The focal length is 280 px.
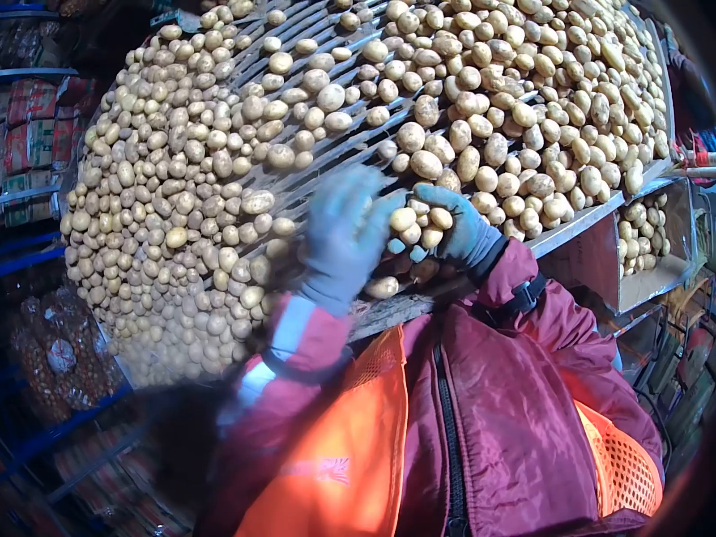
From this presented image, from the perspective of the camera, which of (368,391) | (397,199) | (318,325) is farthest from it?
(397,199)

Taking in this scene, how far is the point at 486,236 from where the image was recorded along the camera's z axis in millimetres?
345

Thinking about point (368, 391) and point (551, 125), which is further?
point (551, 125)

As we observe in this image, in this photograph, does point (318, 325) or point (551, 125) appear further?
point (551, 125)

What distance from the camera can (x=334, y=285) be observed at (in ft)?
1.025

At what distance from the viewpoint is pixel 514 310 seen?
0.326 metres

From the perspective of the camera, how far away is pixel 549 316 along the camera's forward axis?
0.924ft

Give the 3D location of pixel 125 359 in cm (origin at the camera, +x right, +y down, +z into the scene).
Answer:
(-83.6, 35.0, 70.0)

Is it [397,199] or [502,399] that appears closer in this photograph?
[502,399]

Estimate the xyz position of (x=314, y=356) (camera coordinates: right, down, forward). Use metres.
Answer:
(-0.048, 0.103, 0.308)

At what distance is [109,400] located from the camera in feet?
3.947

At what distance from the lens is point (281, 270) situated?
54.3 cm

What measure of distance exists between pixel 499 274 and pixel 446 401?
205 millimetres

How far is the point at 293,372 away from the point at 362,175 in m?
0.252

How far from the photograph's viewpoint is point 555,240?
1.296 ft

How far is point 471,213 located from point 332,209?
0.178 m

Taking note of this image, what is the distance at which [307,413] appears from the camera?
0.302 meters

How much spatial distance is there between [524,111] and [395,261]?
36.5cm

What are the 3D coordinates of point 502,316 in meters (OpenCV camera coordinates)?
(0.205, 0.067, 0.347)

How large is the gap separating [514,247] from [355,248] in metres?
0.212

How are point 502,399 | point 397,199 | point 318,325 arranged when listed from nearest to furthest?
point 502,399, point 318,325, point 397,199

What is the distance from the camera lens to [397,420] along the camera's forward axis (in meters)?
0.189

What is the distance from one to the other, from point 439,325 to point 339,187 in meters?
0.247
